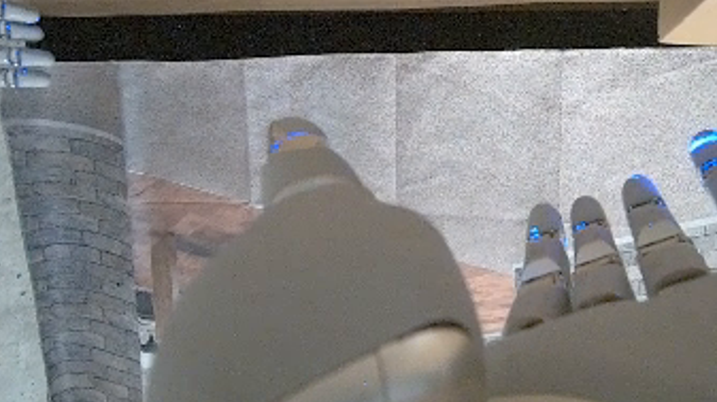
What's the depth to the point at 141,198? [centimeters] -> About 85 centimeters.
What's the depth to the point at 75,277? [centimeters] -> About 94 centimeters.
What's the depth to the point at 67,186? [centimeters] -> About 92 centimeters.
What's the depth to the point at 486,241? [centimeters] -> About 59 centimeters.
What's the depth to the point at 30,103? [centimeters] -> About 92 centimeters.
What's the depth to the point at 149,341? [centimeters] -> About 88 centimeters.
